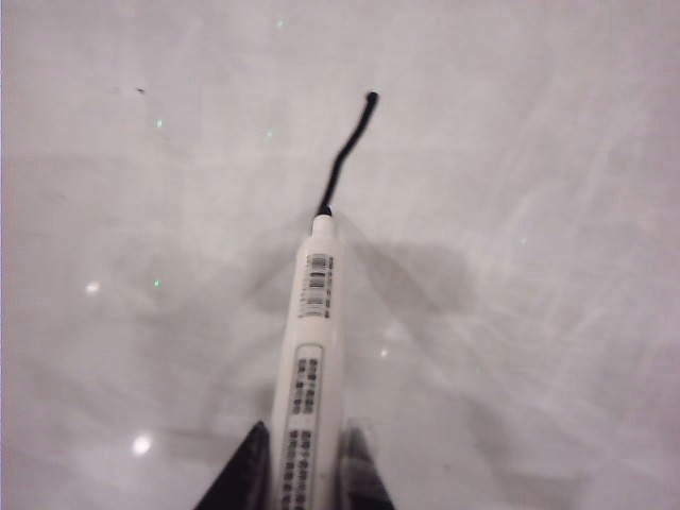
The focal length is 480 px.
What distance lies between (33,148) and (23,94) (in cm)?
2.0

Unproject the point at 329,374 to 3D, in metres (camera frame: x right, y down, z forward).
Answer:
(-0.003, 0.026, 0.104)

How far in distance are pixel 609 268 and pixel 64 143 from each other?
0.196m

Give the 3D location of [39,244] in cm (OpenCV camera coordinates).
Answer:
(-12.7, -0.4, 20.2)

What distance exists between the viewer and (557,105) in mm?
141

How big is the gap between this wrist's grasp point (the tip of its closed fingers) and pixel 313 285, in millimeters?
42

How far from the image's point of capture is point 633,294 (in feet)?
0.520

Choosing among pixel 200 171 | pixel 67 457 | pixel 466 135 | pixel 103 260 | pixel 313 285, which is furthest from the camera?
pixel 67 457

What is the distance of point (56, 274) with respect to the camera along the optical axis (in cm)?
20.6

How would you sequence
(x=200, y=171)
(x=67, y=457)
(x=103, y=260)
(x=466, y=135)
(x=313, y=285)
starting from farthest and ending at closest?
(x=67, y=457)
(x=103, y=260)
(x=200, y=171)
(x=466, y=135)
(x=313, y=285)

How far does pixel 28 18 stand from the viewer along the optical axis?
16.3cm

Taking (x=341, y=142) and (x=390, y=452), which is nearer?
(x=341, y=142)

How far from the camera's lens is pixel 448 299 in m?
0.173

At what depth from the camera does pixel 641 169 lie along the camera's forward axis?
0.470ft

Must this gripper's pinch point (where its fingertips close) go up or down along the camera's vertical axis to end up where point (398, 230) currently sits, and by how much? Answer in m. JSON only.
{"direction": "up", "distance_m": 0.045}

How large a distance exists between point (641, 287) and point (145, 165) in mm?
175

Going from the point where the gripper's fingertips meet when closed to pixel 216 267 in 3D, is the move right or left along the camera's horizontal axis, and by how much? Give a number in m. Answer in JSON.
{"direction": "left", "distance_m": 0.042}

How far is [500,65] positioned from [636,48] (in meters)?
0.035

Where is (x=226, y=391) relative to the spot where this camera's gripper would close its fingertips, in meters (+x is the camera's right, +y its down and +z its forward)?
(-0.043, 0.023, 0.116)

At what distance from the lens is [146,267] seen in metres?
0.195

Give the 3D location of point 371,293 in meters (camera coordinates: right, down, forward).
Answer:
(0.009, 0.015, 0.178)

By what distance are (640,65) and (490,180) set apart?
1.95 inches

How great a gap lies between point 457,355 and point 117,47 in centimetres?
16.0

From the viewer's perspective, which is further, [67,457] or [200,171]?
[67,457]

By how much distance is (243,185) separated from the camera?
0.171 metres

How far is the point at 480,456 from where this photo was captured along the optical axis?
0.198m

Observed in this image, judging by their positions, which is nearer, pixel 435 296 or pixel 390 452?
pixel 435 296
